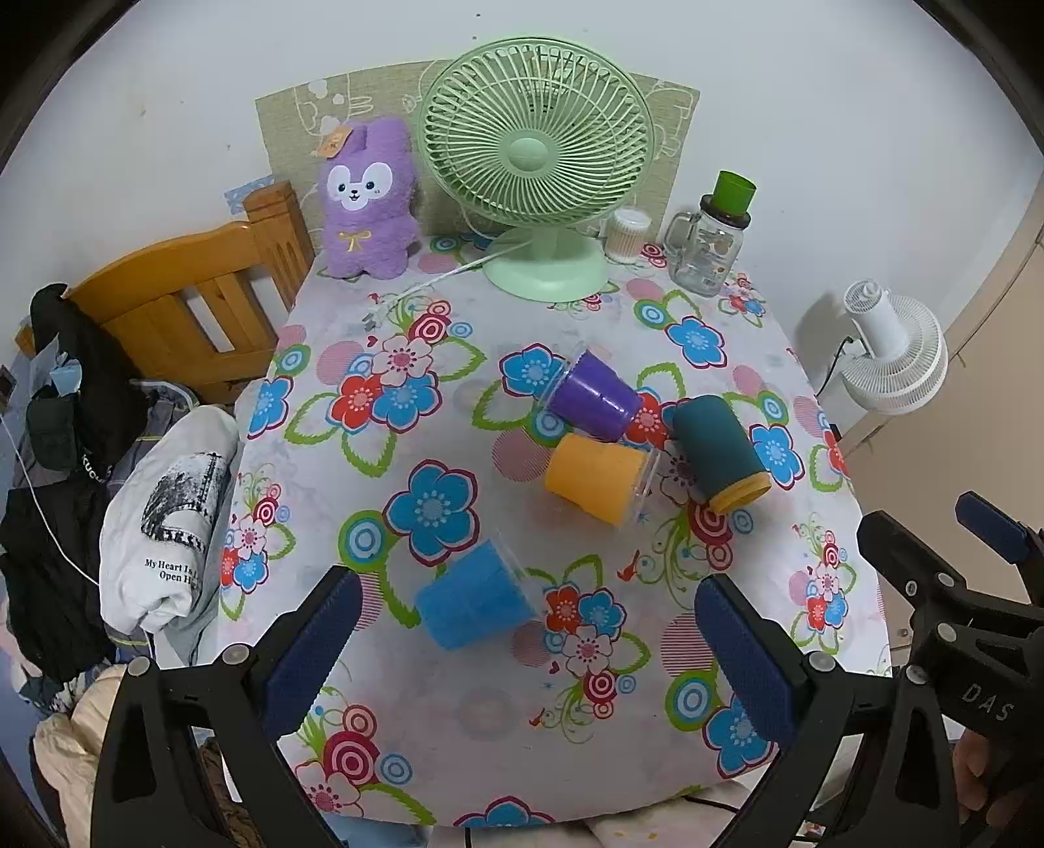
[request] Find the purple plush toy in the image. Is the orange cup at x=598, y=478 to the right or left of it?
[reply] right
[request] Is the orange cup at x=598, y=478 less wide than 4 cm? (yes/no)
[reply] No.
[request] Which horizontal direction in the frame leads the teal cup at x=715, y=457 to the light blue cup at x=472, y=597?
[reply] left
